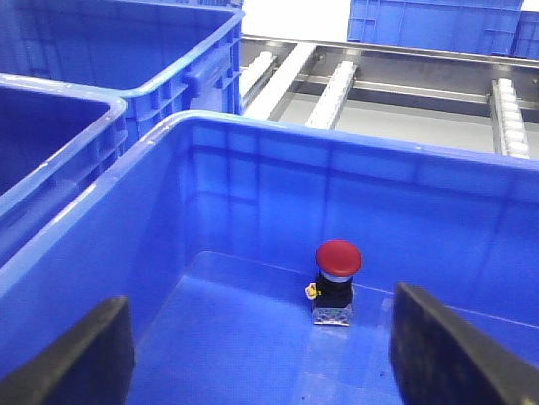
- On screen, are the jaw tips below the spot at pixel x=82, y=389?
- no
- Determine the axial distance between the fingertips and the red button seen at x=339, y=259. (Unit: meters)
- about 0.246 m
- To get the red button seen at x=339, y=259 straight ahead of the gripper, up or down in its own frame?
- down
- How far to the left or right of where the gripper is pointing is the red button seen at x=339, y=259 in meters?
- 0.067 m to the right
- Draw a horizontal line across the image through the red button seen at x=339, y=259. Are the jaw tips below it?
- yes
